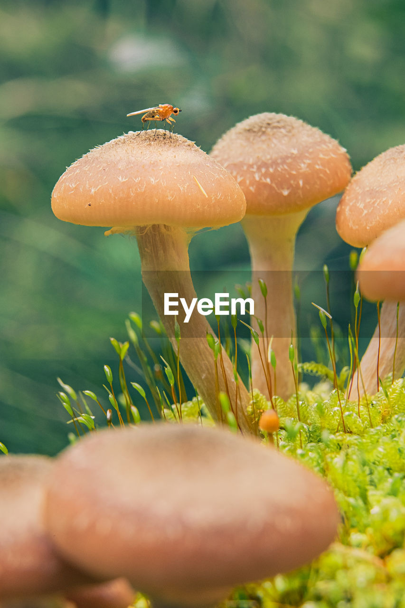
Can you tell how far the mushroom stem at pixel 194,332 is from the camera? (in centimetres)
7.5 cm
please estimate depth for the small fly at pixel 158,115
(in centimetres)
7.4 cm
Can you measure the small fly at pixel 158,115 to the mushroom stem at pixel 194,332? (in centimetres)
2.3 cm
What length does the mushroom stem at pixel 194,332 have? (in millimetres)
23 mm
